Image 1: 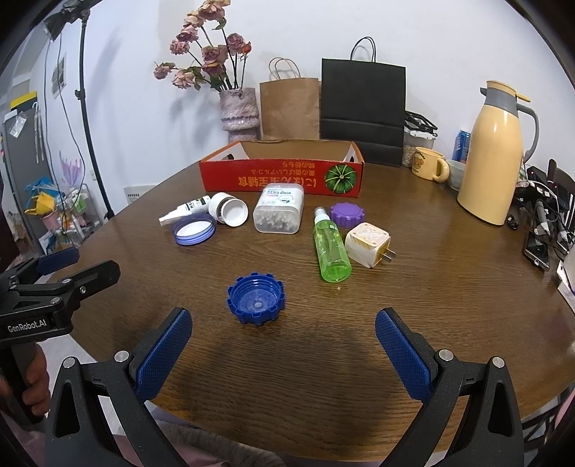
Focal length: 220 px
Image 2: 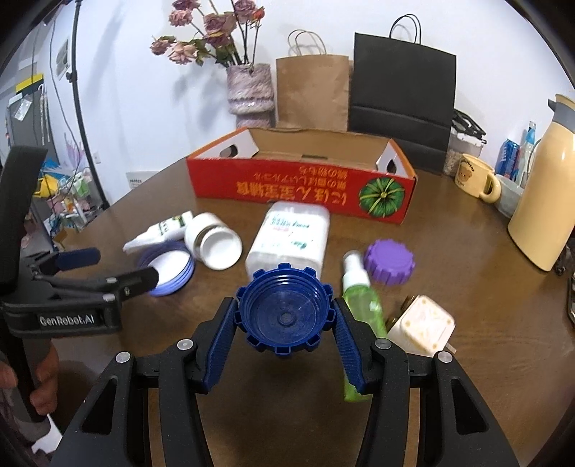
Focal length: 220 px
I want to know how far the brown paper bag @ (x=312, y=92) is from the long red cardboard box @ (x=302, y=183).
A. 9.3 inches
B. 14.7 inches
B.
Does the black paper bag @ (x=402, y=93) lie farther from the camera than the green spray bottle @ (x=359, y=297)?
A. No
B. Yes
B.
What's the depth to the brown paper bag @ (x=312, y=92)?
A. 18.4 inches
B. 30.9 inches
A.
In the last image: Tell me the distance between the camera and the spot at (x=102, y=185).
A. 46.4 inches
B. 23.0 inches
A.
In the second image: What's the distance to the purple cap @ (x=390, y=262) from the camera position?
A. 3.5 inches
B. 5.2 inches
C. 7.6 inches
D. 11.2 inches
C.
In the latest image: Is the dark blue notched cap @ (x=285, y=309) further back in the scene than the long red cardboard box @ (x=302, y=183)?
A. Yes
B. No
B.
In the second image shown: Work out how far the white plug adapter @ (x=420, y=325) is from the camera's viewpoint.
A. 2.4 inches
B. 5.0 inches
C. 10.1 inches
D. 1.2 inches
B.
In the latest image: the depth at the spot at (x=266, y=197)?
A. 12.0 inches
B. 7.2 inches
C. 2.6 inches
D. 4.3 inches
A.
